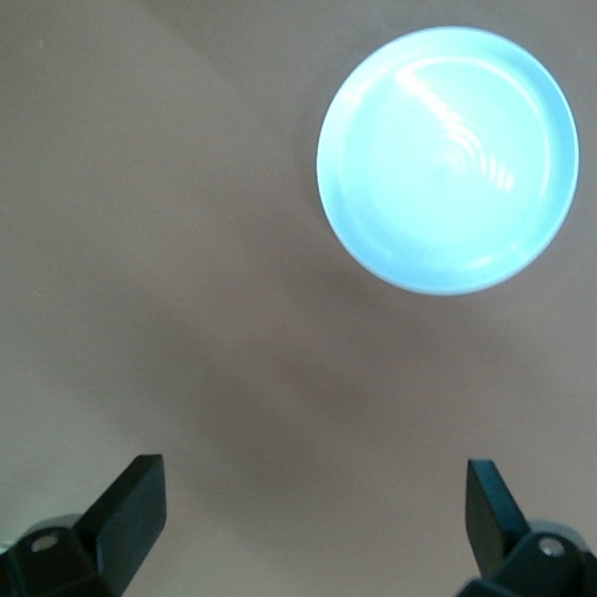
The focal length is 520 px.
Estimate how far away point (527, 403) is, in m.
0.412
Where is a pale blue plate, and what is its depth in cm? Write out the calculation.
Location: (447, 162)
Edges: (436, 28), (458, 293)
Span in pixels = sqrt((458 - 436)**2 + (293 - 28)**2) = 266 px
Actual span ~ 18.7 cm
Distance from the camera = focal length * actual span / span in pixels = 520 * 18.7 / 266 = 36.6 cm
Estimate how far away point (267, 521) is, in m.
0.461
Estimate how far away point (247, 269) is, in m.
0.412
